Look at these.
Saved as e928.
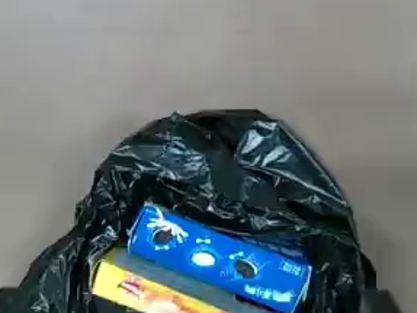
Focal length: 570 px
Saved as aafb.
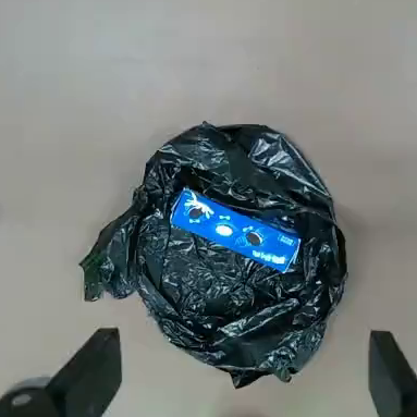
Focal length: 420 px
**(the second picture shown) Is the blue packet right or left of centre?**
right

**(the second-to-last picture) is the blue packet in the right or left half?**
right

